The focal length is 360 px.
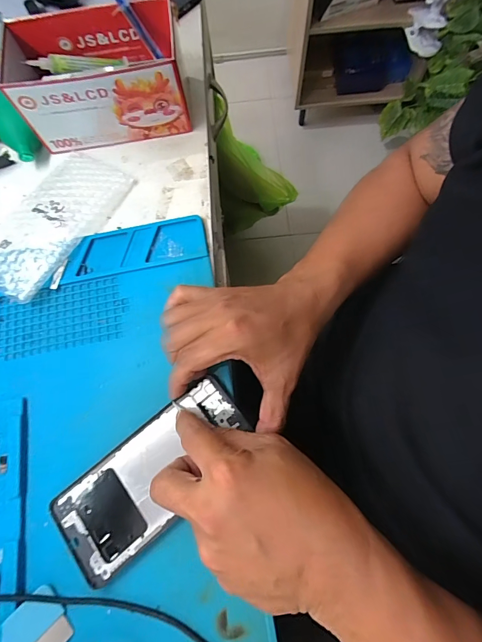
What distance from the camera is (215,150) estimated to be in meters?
0.507

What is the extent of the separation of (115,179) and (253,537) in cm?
36.1

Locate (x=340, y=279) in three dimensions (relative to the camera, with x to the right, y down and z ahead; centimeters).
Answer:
(9.3, -4.1, 33.2)

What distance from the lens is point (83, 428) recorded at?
1.083ft

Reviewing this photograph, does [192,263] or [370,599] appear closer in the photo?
[370,599]

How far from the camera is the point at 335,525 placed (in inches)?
9.01

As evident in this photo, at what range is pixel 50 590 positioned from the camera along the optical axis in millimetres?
298

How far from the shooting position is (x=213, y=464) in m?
0.232

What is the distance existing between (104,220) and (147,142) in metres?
0.113

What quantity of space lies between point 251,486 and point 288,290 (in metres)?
0.163

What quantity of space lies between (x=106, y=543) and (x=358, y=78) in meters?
1.376

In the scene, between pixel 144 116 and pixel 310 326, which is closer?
pixel 310 326

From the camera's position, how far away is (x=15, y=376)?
1.129 ft

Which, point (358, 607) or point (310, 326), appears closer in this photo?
point (358, 607)

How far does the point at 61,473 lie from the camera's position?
318mm

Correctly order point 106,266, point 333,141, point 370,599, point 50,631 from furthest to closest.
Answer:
point 333,141 → point 106,266 → point 50,631 → point 370,599

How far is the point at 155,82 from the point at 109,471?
365 millimetres

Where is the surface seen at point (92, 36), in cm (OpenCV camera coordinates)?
(-16.6, -31.9, 36.9)

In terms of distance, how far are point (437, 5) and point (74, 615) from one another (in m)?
1.305

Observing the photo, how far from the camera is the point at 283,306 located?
305mm

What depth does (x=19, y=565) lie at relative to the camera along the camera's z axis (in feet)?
0.991

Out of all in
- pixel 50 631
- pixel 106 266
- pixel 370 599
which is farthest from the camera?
pixel 106 266

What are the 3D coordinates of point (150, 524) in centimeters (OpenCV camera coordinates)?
(-7.2, 15.9, 30.5)
